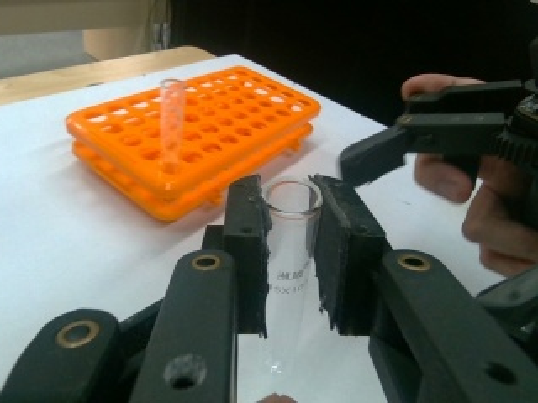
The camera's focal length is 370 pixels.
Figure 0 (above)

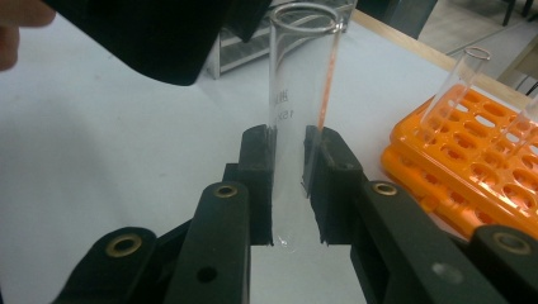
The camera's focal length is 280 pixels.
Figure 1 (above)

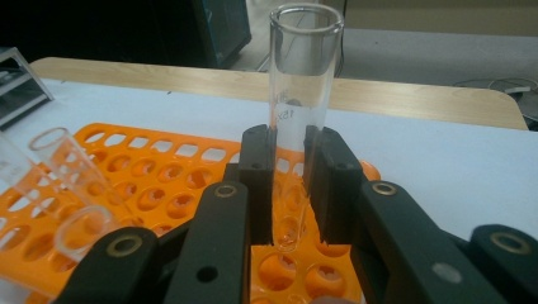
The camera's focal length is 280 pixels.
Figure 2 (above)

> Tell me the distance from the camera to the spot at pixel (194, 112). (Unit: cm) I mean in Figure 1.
approx. 26.5 centimetres
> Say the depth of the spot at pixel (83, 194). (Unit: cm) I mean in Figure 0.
approx. 29.3 centimetres
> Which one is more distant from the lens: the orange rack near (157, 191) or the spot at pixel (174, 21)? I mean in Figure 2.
the spot at pixel (174, 21)
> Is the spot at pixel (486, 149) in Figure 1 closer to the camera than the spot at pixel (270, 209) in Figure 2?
no
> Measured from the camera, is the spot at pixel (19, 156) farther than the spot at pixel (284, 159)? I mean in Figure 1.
yes
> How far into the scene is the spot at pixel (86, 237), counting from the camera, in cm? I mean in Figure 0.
approx. 26.0 centimetres
